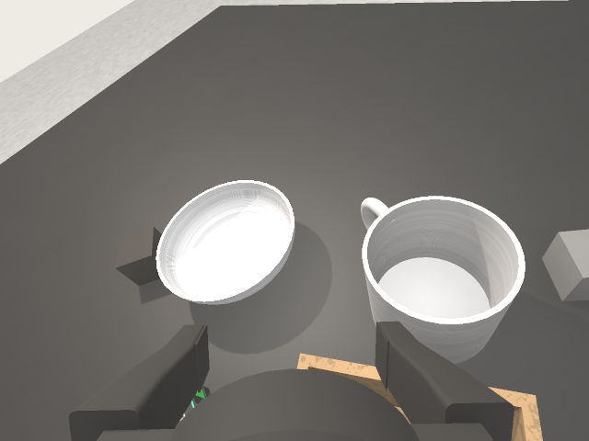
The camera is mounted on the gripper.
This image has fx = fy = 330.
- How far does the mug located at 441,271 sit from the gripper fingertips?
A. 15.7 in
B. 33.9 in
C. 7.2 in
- C
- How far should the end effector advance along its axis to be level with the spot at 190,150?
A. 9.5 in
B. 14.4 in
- B
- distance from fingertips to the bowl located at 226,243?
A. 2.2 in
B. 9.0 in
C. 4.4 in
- B
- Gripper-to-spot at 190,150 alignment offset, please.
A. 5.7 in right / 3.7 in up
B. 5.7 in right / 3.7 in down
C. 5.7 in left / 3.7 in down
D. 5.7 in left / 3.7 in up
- D
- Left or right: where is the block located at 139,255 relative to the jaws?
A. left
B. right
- A
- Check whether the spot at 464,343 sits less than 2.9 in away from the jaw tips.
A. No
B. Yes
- A
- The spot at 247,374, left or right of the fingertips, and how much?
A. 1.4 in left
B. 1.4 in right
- A
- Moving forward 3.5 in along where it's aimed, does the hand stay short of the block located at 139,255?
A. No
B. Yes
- B
